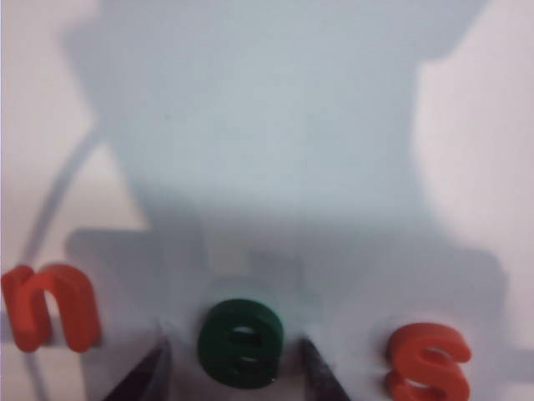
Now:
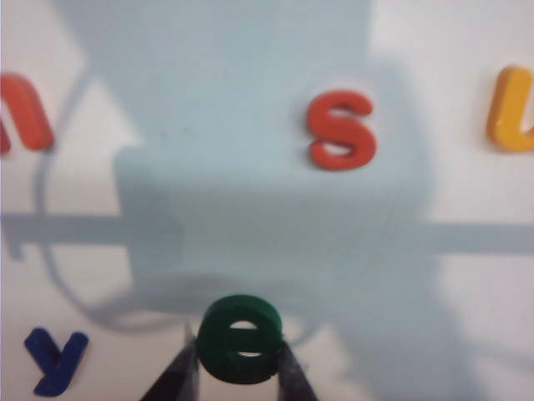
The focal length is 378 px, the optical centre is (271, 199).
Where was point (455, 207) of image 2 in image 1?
out of view
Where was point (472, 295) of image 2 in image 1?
out of view
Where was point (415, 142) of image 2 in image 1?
[511, 386]
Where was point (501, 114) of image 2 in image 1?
out of view
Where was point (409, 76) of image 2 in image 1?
[513, 320]
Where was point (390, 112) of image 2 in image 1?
[486, 353]
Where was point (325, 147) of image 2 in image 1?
[408, 385]
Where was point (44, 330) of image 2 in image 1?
out of view
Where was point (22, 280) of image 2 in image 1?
out of view
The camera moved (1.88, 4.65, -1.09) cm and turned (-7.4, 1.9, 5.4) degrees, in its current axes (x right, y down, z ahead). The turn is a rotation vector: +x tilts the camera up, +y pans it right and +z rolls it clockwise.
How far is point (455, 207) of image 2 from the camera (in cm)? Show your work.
In image 1: out of view, so can't triangulate
Estimated depth ≈ 12.4 cm
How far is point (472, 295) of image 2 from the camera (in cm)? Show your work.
In image 1: out of view, so can't triangulate
Estimated depth ≈ 13.7 cm
